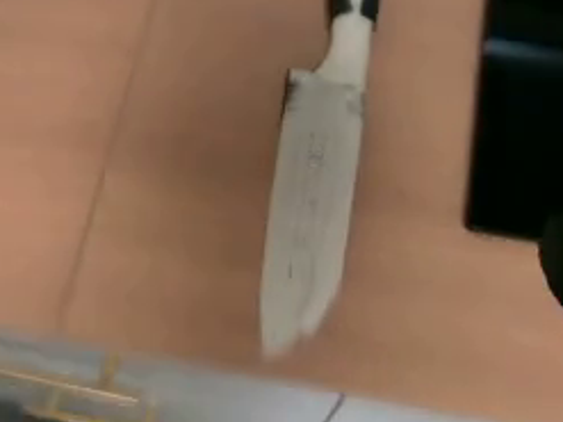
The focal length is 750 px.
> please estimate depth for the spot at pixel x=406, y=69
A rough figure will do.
0.43 m.
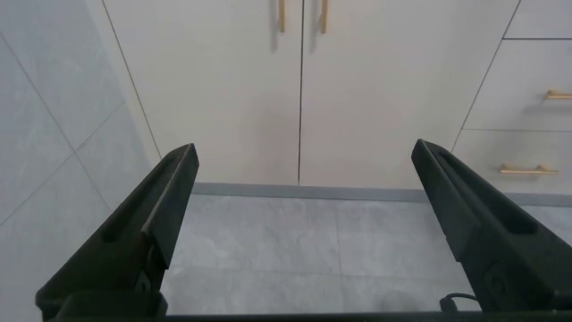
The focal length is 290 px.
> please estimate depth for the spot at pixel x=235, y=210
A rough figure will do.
0.95 m.
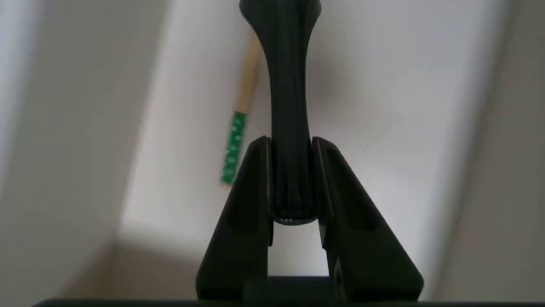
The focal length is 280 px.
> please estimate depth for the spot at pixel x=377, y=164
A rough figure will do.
0.29 m.
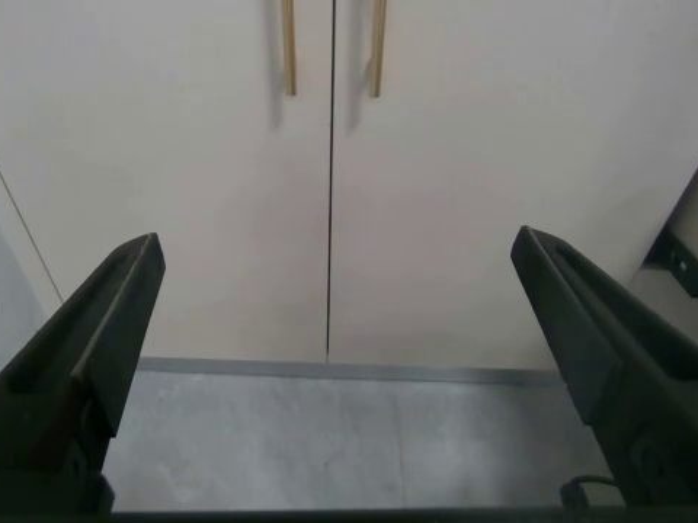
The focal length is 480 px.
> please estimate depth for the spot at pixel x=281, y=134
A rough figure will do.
0.49 m.
